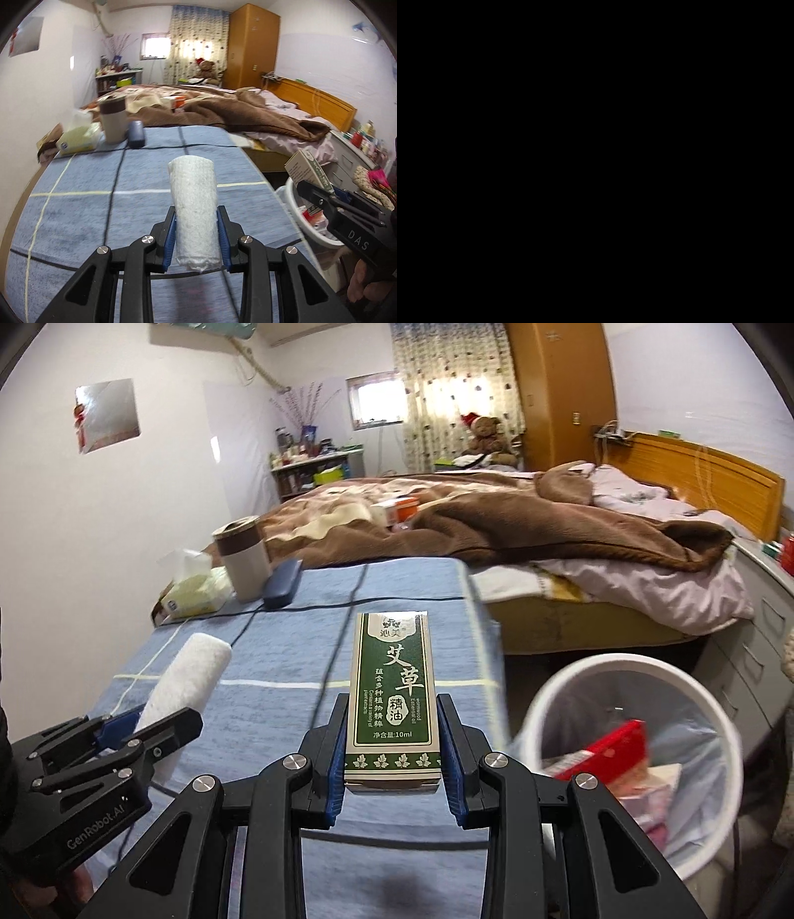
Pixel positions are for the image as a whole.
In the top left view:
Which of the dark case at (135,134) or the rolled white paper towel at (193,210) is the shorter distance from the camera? rolled white paper towel
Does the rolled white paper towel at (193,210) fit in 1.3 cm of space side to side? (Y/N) N
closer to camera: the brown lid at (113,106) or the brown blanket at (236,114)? brown lid
